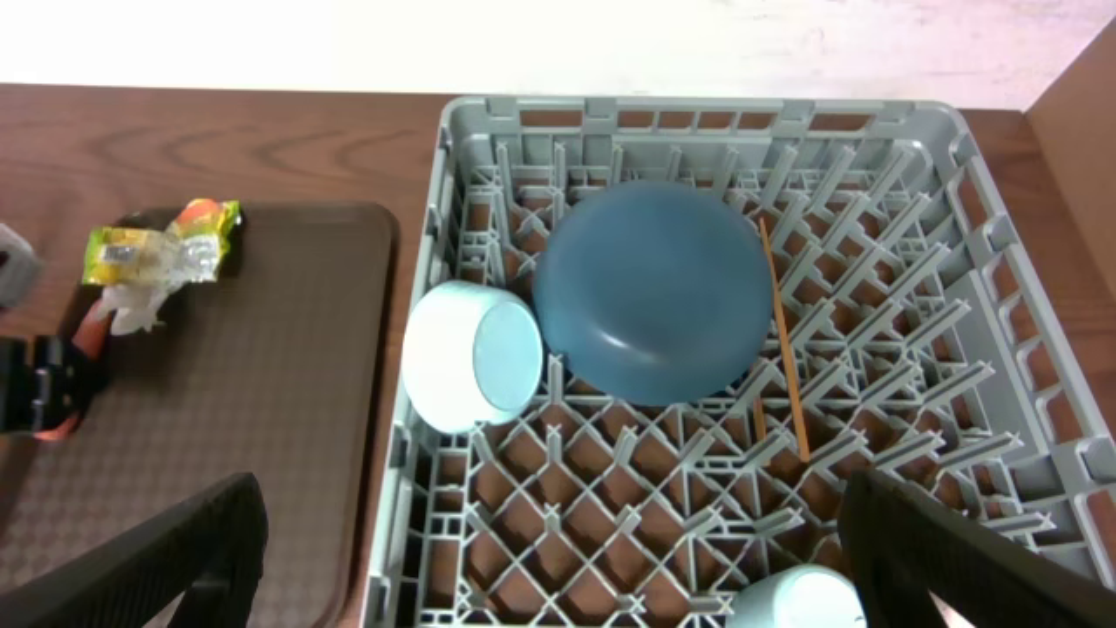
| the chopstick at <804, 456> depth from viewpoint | 451 millimeters |
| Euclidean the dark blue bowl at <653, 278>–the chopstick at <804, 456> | 189 millimeters |
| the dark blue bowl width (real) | 185 millimeters |
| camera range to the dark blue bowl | 433 millimeters |
